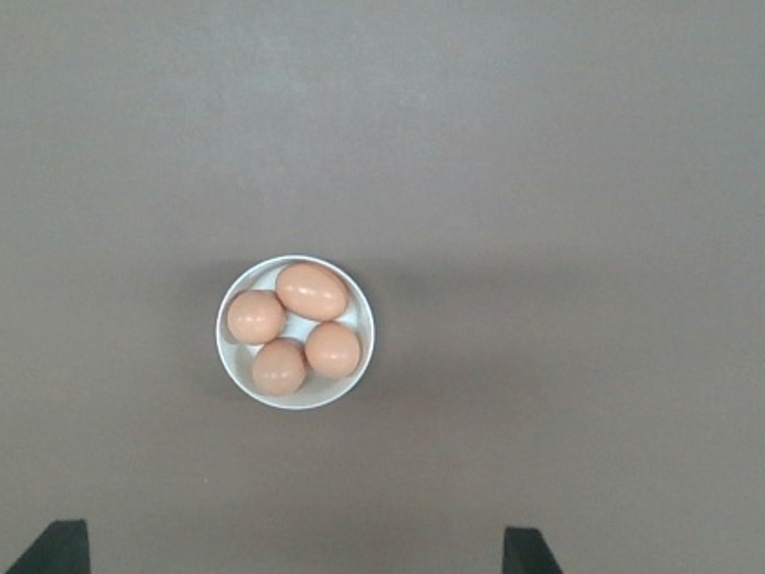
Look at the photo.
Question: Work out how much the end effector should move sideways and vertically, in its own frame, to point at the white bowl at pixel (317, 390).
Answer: left: 0.010 meters, then down: 0.068 meters

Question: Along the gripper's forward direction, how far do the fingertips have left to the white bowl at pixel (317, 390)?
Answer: about 0.385 meters

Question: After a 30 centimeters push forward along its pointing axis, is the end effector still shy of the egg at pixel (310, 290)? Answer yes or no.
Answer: yes

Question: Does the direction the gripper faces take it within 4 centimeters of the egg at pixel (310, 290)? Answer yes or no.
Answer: yes

